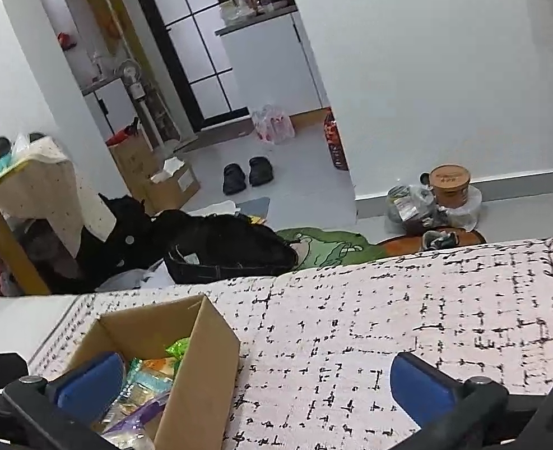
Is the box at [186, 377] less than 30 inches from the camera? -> yep
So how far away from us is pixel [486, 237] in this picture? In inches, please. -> roughly 46.9 inches
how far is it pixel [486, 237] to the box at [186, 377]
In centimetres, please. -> roughly 113.6 centimetres
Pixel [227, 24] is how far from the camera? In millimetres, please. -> roughly 2523 millimetres
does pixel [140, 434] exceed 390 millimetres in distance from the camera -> nope
